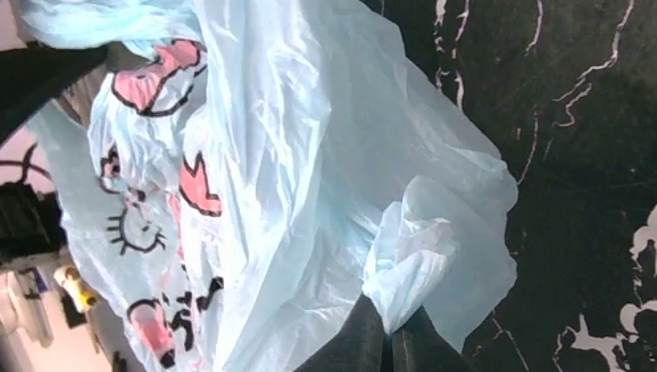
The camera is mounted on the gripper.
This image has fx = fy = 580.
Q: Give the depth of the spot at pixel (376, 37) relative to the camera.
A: roughly 0.181 m
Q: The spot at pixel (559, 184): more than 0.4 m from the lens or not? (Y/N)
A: N
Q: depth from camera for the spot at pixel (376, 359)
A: roughly 0.093 m
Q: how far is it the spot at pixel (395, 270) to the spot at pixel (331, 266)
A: roughly 0.042 m
